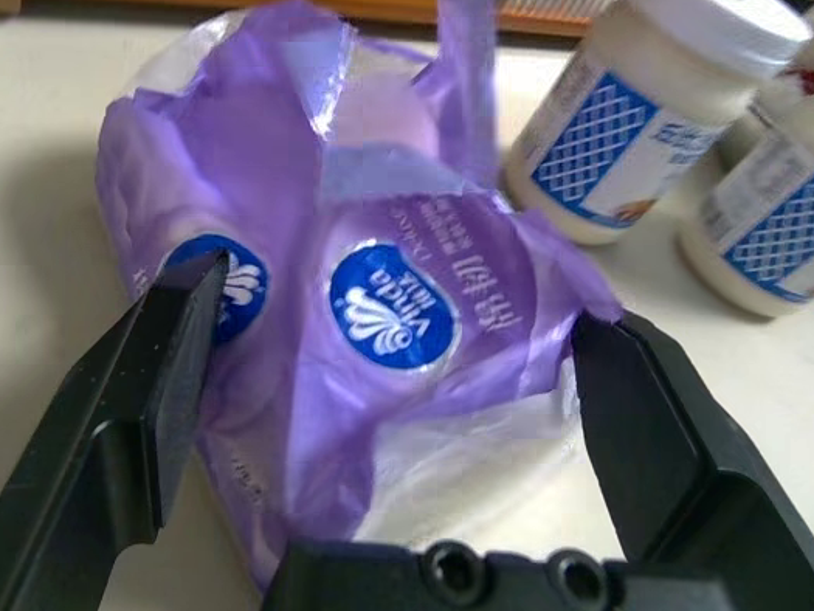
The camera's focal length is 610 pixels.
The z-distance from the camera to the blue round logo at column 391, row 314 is 0.104 meters.
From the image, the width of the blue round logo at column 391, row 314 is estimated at 0.023 meters.
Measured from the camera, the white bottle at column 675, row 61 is 0.182 meters away.
